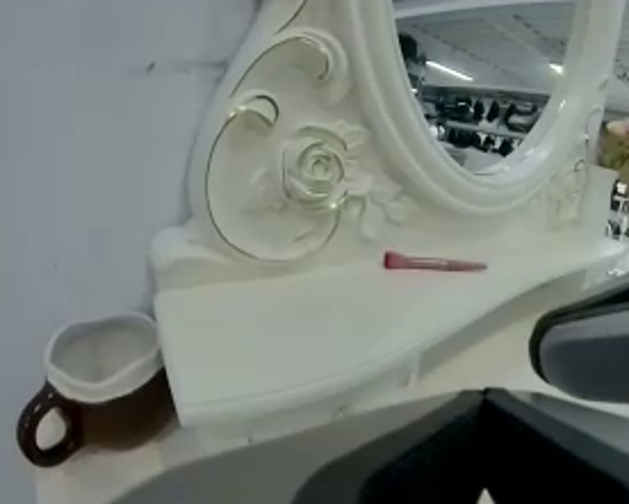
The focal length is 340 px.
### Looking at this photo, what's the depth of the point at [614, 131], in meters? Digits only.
0.478

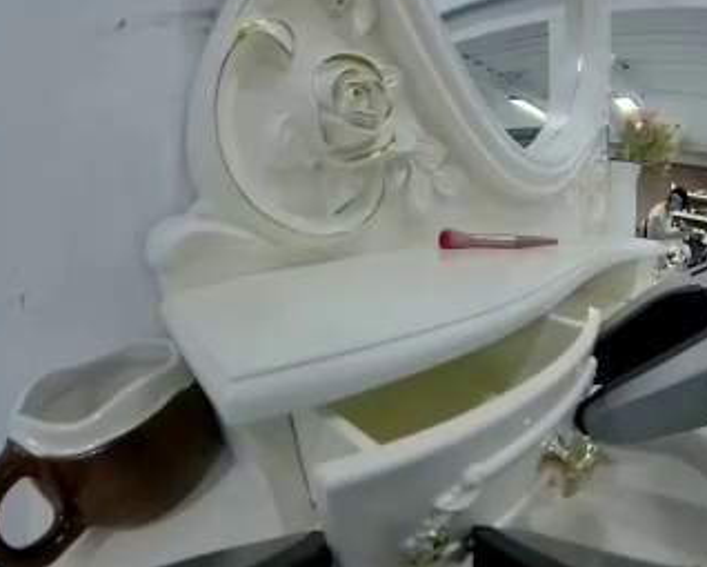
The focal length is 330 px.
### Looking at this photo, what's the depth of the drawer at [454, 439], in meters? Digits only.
0.071

